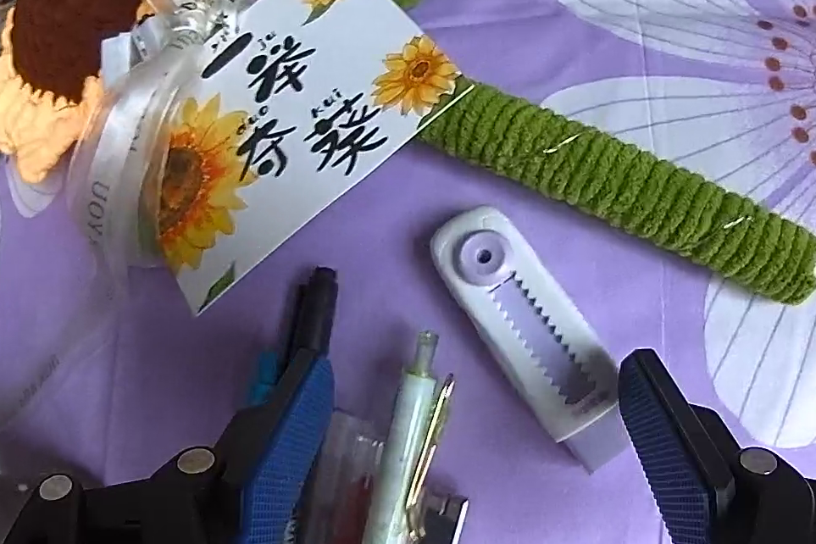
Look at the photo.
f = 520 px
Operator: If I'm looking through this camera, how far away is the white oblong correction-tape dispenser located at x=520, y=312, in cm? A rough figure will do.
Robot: Roughly 13 centimeters
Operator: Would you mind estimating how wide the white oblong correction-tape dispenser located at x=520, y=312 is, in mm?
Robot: Roughly 24 millimeters
